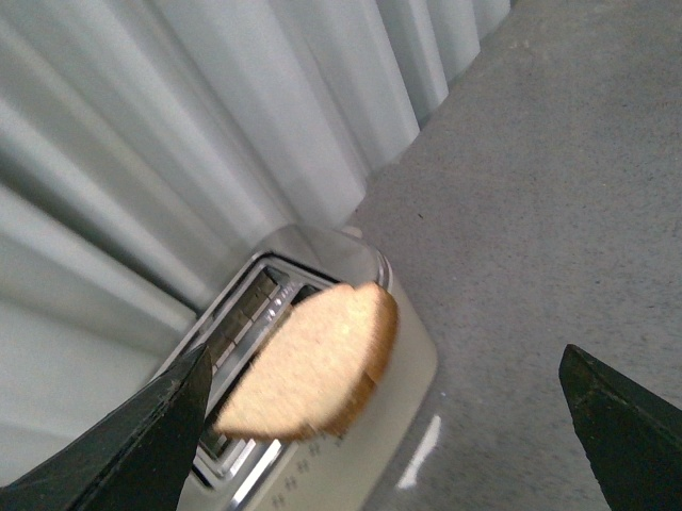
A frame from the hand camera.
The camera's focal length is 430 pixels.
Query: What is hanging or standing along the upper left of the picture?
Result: A pale grey pleated curtain
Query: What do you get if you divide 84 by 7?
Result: Dividing 84 by 7 gives 12.
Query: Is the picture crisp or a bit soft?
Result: The picture is a bit soft and blurry, especially around the closer objects.
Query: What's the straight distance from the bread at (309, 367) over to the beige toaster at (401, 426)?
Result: approx. 18.7 cm
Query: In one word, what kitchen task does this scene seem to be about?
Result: Toasting
